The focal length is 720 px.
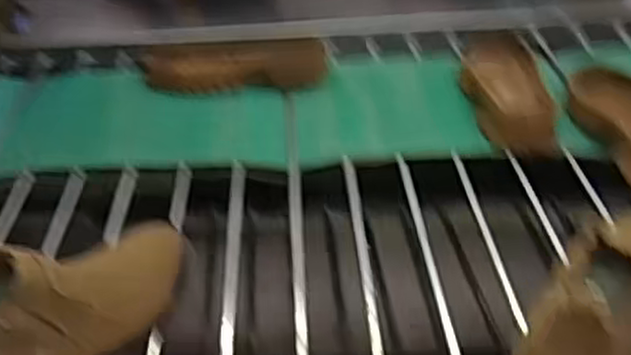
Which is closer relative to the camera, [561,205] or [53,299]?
[53,299]

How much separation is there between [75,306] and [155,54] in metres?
0.607

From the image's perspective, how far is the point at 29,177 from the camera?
0.929 m

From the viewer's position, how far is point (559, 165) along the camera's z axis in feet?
3.007

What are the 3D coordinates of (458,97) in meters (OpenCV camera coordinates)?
(0.200, -0.115, 1.027)

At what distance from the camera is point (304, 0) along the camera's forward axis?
1.724m

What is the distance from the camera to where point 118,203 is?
0.877 meters

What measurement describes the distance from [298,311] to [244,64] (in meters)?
0.524

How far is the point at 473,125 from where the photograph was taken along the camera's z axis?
3.208 ft

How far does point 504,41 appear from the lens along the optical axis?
47.10 inches

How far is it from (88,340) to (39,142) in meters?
0.453

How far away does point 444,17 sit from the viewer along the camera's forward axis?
4.132 feet

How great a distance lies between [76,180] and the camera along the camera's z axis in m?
0.908

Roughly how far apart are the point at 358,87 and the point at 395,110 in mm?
81

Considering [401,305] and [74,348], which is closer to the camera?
[74,348]

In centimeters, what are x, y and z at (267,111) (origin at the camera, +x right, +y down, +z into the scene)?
(-7.3, -10.1, 107.1)

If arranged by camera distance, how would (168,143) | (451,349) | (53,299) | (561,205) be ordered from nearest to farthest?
(53,299)
(451,349)
(561,205)
(168,143)

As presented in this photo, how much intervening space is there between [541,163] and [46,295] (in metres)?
0.617

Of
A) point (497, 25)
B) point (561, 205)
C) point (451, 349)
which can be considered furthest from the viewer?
point (497, 25)

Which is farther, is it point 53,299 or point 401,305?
point 401,305

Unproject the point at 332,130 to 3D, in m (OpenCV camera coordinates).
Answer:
(0.023, -0.067, 1.016)

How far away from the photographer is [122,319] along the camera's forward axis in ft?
2.144

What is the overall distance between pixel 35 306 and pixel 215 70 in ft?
1.991
